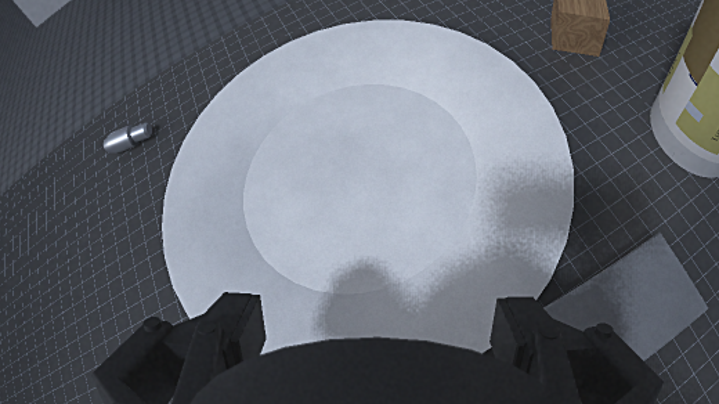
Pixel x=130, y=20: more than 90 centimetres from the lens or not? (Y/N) Y
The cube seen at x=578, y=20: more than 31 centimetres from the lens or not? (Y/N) N
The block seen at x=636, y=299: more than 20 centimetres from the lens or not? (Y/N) N
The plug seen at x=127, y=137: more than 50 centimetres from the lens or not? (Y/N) N
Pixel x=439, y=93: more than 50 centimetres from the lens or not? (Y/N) N
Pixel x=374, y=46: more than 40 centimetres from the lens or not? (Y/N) N
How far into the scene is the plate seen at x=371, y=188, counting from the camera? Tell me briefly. Relative to the camera, the plate seen at x=371, y=188 sits at a depth of 20.8 centimetres.
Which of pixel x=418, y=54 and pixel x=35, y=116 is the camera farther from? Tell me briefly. Between pixel x=35, y=116 and pixel x=418, y=54, the one that lies farther from the camera is pixel x=35, y=116.
